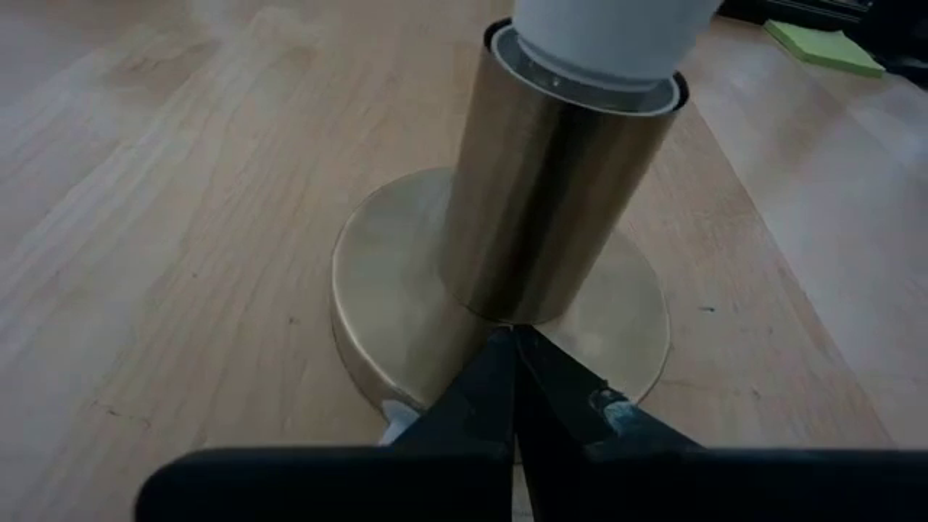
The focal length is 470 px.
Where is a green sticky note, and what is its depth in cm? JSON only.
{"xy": [822, 48], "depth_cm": 45.6}
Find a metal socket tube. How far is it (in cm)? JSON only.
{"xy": [561, 137], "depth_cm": 8.6}
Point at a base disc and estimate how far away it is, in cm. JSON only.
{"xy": [411, 334], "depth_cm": 12.0}
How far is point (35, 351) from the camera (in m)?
0.123
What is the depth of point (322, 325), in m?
0.134
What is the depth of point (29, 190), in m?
0.156
